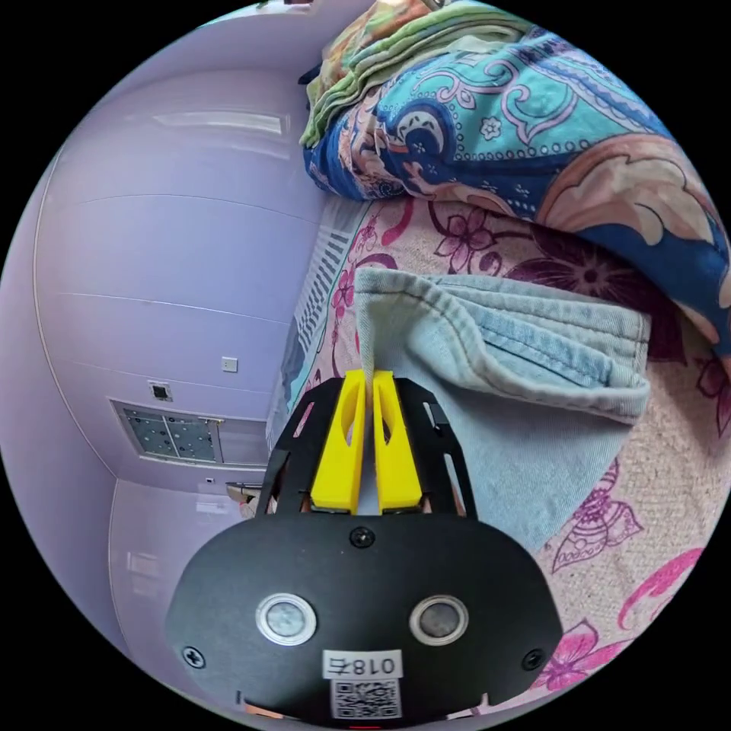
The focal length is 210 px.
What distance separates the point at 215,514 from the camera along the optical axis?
1951mm

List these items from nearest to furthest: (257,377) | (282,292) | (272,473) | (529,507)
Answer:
(272,473) < (529,507) < (282,292) < (257,377)

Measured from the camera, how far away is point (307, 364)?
0.73m

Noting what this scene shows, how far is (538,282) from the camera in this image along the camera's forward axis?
0.407ft

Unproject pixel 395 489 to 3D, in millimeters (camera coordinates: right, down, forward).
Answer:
(9, 37, 62)

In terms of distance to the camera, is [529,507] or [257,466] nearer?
[529,507]

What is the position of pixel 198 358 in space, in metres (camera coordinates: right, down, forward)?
(-1.044, -0.086, 1.075)

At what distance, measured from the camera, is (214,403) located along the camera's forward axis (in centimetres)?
132.1

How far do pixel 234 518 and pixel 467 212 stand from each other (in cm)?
329.8

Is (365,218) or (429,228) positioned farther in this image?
(365,218)

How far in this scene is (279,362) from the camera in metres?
1.29

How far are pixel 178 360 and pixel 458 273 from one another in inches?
59.99

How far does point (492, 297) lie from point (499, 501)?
16.1 centimetres

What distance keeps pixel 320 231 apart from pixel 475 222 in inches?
34.36

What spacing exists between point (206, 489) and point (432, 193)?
326.2 centimetres

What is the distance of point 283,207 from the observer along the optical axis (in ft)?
2.54

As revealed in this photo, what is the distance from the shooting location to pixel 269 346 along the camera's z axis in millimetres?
1198

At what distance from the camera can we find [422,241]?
24.6 centimetres

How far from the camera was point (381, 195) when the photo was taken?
11.70 inches

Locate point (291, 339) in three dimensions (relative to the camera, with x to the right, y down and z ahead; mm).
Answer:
(-385, -165, 1027)

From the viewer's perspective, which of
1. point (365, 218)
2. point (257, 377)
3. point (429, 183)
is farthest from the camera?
point (257, 377)

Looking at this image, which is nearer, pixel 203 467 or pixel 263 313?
pixel 263 313

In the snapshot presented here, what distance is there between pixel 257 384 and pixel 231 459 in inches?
44.92
